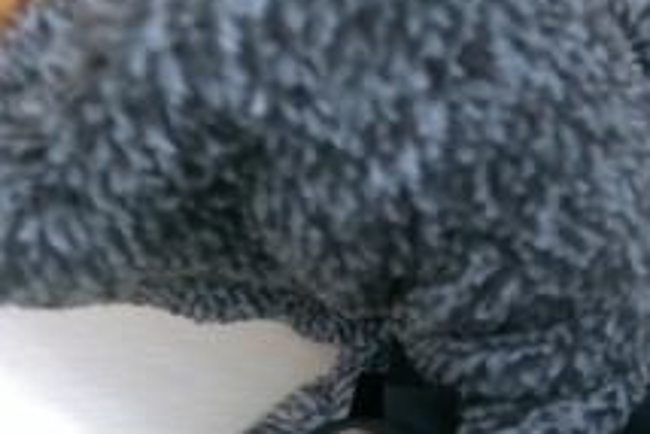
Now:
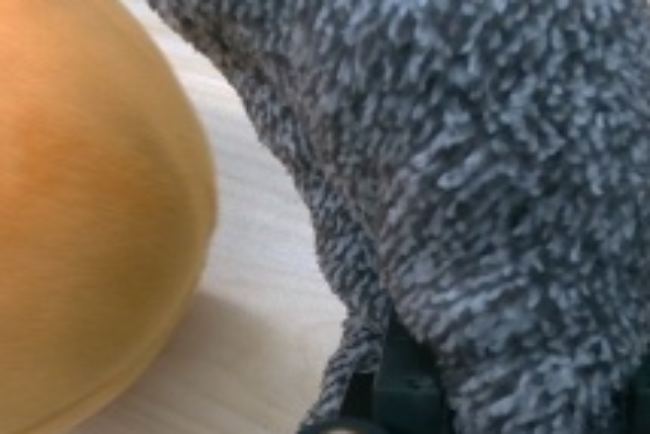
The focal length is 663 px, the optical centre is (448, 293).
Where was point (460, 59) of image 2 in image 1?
moved
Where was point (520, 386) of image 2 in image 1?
moved
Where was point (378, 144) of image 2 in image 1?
moved
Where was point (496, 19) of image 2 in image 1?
moved
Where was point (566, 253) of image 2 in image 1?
moved
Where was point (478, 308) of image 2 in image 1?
moved
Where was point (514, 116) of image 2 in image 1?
moved
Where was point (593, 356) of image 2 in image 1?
moved
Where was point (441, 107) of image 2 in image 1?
moved
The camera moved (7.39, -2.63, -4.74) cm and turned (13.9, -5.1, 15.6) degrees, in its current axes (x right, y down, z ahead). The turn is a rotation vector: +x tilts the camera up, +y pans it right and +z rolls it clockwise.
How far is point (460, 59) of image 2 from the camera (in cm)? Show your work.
Same point in image 1: it moved, so can't triangulate
Depth by eye ~ 6.9 cm
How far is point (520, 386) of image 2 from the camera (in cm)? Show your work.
Same point in image 1: it moved, so can't triangulate
Depth by eye ~ 7.5 cm
